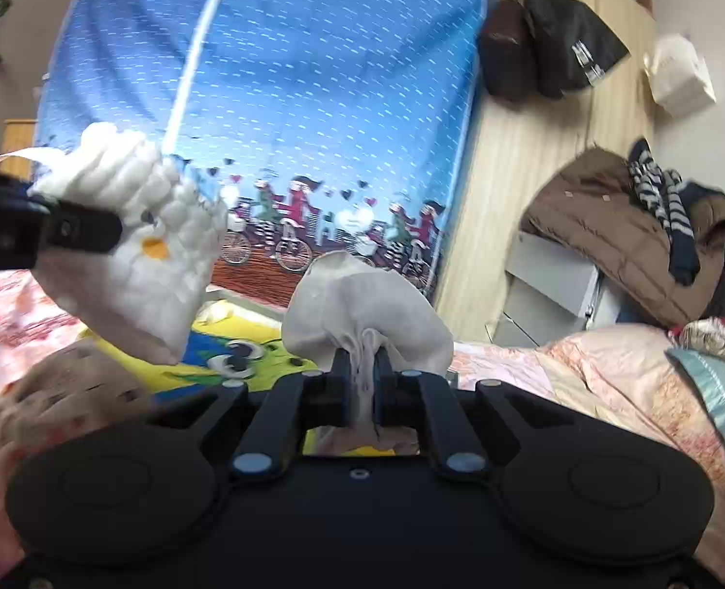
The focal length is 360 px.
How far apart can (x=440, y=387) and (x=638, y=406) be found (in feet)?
1.734

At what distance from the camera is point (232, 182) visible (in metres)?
0.935

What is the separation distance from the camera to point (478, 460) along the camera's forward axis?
64 millimetres

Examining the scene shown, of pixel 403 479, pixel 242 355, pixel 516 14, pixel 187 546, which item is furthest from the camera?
pixel 516 14

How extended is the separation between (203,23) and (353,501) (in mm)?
1236

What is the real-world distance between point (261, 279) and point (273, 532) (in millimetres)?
1012

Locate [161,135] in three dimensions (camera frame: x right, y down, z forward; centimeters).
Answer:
(-59.1, -46.8, 86.9)

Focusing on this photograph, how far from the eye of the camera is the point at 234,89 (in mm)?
864

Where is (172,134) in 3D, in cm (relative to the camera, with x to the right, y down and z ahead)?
(-55.5, -46.7, 87.4)

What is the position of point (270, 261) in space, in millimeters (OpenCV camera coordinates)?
(-264, -94, 1007)

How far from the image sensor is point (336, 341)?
15.0cm

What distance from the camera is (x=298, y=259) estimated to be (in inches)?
39.87

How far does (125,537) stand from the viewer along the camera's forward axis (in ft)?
0.123

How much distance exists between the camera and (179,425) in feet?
0.258

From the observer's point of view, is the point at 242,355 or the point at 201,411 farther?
the point at 242,355

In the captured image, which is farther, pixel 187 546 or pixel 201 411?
pixel 201 411

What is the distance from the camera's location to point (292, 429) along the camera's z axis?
3.11 inches

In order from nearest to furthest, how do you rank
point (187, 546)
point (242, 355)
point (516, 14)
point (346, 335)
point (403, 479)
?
point (187, 546), point (403, 479), point (346, 335), point (242, 355), point (516, 14)

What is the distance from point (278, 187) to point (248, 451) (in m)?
0.969

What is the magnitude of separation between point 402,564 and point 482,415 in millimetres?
58

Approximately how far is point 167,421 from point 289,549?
0.165 feet

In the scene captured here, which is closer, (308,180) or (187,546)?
(187,546)

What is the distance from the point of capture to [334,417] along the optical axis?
0.104 m
